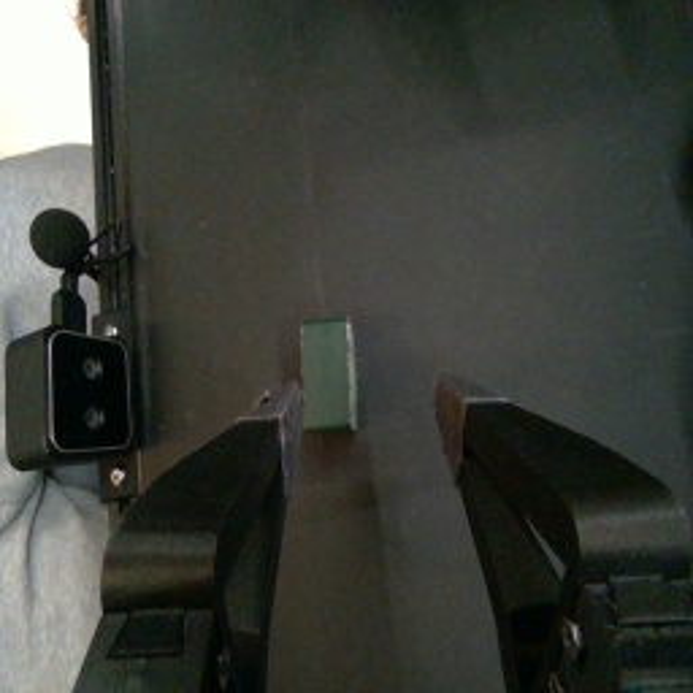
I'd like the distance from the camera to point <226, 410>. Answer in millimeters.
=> 245
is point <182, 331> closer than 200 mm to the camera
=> no
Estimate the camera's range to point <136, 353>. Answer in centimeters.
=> 25.7
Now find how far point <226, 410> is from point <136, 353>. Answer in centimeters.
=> 6.4
